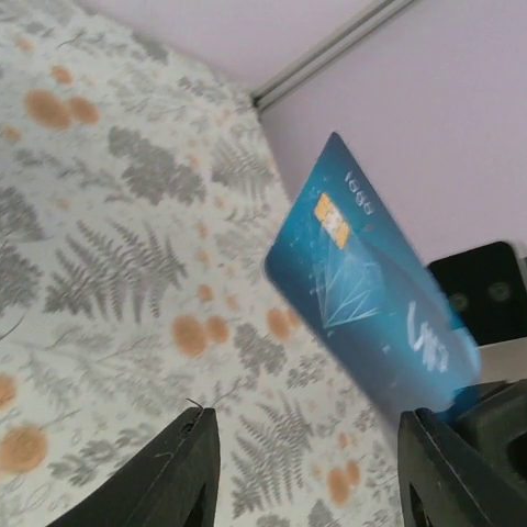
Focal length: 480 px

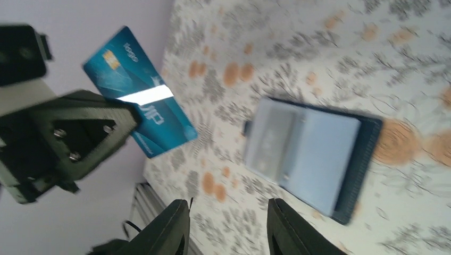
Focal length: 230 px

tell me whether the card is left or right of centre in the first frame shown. right
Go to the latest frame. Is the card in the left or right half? left
